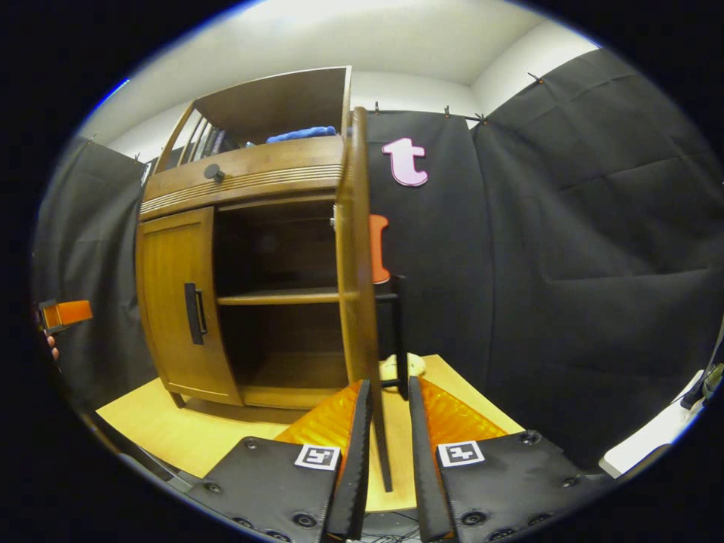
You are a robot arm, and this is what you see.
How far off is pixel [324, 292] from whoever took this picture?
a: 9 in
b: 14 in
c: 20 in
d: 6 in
c
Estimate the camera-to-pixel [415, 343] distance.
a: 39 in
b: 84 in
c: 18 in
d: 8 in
a
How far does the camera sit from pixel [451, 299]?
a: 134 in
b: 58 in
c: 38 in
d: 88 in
c
